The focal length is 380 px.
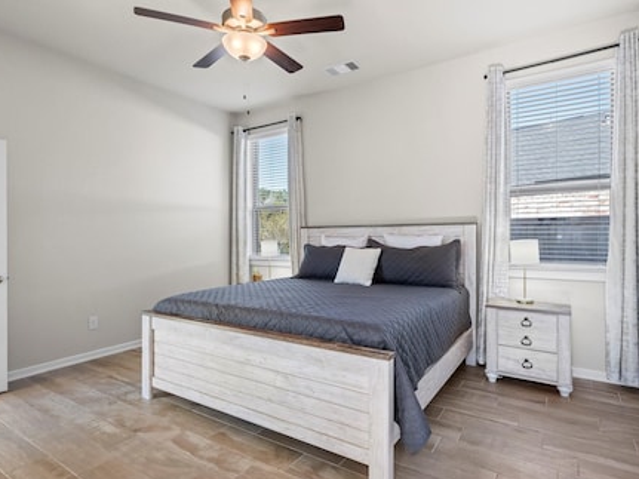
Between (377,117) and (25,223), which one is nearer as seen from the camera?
(25,223)

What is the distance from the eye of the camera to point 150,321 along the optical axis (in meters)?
2.74

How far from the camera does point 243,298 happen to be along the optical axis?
259 cm

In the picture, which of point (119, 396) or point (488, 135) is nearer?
point (119, 396)

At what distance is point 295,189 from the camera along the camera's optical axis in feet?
15.3

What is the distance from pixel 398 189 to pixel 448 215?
602 mm

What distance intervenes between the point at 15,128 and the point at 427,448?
12.9 feet

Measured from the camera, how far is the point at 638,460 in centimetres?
202

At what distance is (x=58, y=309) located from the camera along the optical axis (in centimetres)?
348

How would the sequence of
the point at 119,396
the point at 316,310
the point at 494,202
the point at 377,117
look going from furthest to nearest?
1. the point at 377,117
2. the point at 494,202
3. the point at 119,396
4. the point at 316,310

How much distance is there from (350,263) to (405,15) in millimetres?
2056

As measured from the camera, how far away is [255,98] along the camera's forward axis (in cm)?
474

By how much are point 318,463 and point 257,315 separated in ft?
2.76

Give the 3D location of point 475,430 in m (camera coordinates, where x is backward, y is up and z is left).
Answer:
(-2.33, -1.14, -0.92)

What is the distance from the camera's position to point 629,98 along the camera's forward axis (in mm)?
2899

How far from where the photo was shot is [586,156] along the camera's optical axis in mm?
3190

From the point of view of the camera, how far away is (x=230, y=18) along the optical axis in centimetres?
224

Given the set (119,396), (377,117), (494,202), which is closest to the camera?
(119,396)

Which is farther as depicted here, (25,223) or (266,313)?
(25,223)

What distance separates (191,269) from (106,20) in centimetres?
277

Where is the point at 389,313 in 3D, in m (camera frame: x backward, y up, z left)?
(-2.17, -0.41, -0.39)

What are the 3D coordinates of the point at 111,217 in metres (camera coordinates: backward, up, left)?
(-3.89, 0.23, 2.14)

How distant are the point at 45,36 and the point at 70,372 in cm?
288
